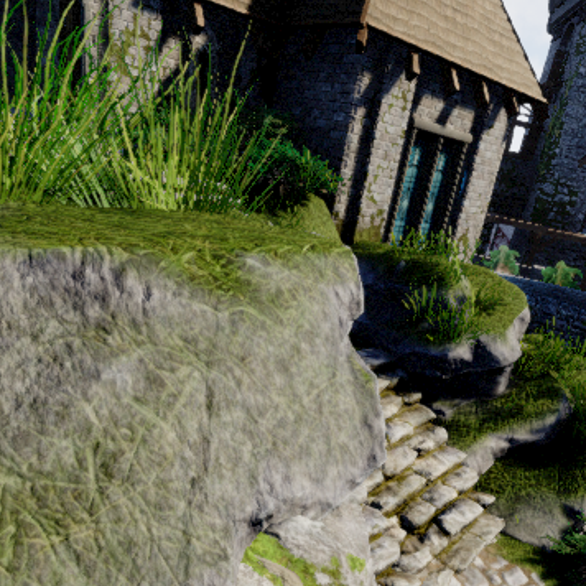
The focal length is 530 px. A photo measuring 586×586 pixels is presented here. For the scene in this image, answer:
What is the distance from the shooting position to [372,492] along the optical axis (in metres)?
6.32

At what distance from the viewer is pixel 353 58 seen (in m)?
11.7

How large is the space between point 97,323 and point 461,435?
749 centimetres

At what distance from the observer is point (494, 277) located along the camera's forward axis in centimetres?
970

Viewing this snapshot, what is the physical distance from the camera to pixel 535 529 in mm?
6909

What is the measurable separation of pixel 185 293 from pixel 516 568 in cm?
676

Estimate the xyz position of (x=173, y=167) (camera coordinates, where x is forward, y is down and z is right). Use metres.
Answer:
(2.58, -0.56, -0.54)

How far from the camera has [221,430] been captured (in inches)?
59.3

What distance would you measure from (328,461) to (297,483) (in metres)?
0.14

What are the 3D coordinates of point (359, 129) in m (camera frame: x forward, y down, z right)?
(11.98, -3.51, 1.51)

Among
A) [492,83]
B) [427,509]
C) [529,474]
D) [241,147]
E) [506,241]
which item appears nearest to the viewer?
[427,509]

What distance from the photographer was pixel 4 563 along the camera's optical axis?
3.52 ft

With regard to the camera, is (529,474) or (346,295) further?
(529,474)

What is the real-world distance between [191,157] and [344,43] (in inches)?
405

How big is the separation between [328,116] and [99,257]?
1153cm

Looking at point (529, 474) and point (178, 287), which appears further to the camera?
point (529, 474)

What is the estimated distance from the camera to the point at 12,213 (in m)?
1.84

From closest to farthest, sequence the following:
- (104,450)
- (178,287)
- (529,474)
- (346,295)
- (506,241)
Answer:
(104,450), (178,287), (346,295), (529,474), (506,241)

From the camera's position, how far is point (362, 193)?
12.3 meters

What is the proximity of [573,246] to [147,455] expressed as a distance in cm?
4133

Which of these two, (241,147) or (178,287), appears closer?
(178,287)

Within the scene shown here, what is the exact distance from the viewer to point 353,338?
8.90m

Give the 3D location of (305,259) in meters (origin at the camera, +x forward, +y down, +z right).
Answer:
(2.02, -0.12, 0.05)
